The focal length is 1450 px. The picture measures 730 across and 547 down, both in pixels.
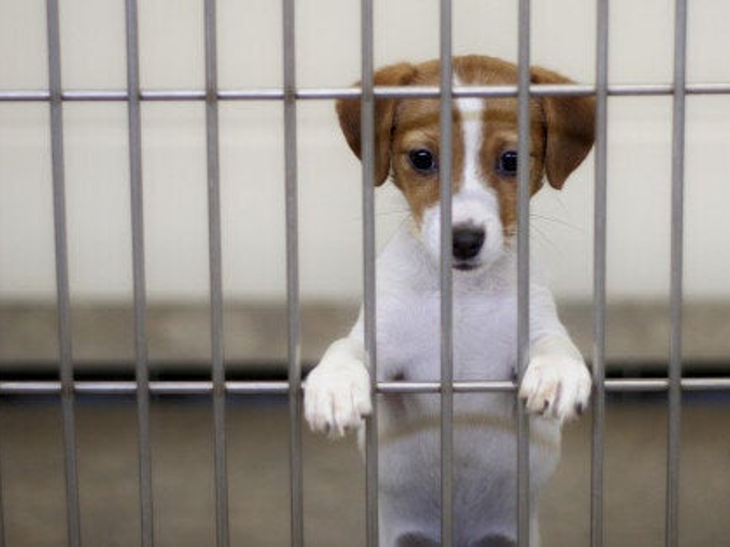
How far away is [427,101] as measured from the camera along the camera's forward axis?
1645mm

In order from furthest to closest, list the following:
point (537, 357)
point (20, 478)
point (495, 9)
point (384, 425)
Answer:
point (495, 9)
point (20, 478)
point (384, 425)
point (537, 357)

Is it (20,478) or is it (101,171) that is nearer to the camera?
(20,478)

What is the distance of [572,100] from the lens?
163 cm

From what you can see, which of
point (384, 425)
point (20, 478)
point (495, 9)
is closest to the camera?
point (384, 425)

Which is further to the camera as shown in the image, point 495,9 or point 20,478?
point 495,9

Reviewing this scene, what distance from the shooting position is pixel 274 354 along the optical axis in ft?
11.1

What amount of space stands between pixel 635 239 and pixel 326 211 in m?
0.75

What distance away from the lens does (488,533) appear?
174 cm

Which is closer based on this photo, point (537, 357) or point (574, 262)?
point (537, 357)

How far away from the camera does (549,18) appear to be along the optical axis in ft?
11.1

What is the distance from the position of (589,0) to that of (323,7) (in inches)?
24.9

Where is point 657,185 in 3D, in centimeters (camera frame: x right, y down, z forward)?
(72, -22, 353)

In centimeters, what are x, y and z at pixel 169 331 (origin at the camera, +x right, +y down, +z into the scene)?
(-46, 14, 347)

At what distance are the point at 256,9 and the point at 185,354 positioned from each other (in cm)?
81

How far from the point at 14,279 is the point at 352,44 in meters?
1.04

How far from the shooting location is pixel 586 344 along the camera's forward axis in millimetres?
3296

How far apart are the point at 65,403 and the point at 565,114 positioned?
0.66 m

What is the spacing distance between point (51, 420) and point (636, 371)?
1.30 meters

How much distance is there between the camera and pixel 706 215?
11.5ft

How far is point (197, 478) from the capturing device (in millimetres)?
2789

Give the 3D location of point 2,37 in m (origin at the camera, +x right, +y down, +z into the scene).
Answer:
(-0.86, -0.56, 3.48)

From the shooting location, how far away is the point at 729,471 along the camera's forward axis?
2.78 m
